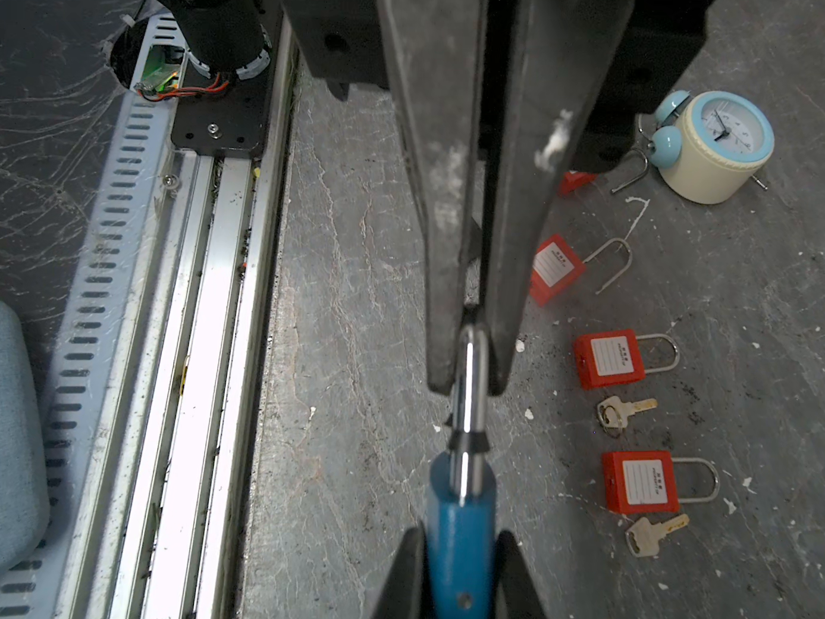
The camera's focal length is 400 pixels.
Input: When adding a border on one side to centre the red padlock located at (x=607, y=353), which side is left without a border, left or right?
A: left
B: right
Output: A
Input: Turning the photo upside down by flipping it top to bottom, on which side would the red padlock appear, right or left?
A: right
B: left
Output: A
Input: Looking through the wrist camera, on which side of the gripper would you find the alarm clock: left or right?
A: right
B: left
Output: A
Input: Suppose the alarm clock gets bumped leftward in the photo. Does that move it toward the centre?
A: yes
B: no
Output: A
